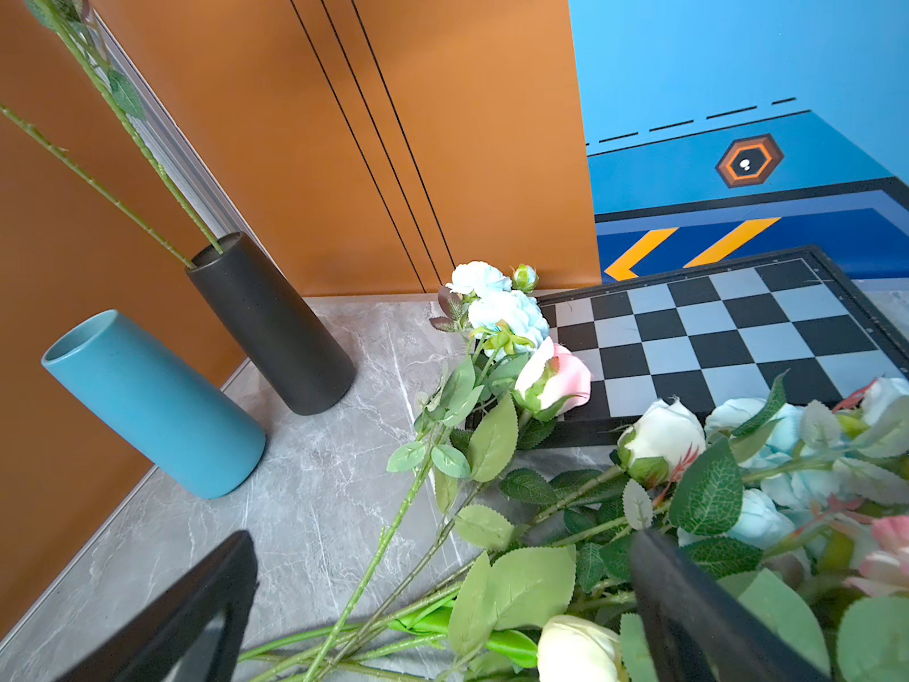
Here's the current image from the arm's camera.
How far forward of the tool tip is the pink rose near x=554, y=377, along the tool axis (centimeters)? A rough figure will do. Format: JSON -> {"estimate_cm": 19}
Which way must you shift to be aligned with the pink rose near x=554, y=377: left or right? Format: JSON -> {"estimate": "right"}
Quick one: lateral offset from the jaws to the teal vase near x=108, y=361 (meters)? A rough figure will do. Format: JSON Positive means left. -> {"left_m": 0.30}
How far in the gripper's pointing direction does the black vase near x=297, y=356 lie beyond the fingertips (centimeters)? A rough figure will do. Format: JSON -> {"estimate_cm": 32}
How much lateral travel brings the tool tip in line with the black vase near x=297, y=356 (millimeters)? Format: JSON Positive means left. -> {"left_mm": 169}
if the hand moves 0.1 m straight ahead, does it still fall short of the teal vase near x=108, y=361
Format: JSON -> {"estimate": true}
